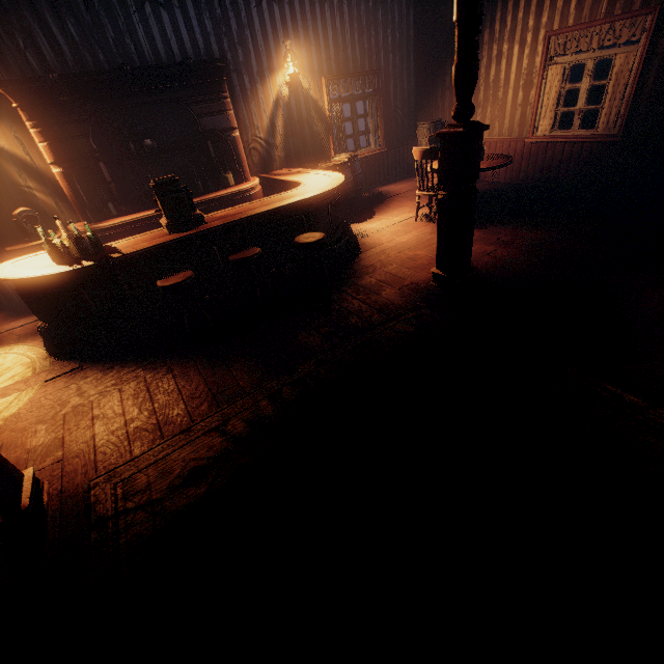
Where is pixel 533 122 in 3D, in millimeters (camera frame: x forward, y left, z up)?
(6414, -3899, 4039)

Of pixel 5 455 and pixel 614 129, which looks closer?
pixel 5 455

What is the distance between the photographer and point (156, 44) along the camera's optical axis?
5328 millimetres

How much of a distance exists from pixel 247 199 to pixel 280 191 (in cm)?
68

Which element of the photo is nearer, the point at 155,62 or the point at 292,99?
the point at 155,62

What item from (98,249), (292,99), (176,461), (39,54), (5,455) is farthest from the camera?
(292,99)

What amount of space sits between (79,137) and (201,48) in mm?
2576

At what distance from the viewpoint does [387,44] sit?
743 centimetres

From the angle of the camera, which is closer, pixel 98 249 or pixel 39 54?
pixel 98 249

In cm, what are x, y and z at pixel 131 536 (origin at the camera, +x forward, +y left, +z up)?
(206, 124, -127)

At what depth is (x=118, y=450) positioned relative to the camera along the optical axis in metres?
2.69

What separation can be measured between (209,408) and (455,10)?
3.88 m

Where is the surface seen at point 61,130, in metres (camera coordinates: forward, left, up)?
(4.85, 3.95, 2.95)

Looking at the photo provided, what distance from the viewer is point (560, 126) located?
1828cm

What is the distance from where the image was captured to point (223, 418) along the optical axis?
276 cm

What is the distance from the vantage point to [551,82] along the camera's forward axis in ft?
19.5

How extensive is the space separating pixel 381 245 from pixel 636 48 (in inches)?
185

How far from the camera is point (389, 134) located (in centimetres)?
841

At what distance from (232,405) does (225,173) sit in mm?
5079

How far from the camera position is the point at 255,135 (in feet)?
21.9

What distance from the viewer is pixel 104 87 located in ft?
16.0

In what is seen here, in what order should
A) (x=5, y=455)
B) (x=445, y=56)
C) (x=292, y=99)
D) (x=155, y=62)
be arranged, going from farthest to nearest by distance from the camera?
(x=445, y=56) > (x=292, y=99) > (x=155, y=62) > (x=5, y=455)

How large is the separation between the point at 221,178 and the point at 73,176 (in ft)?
7.41
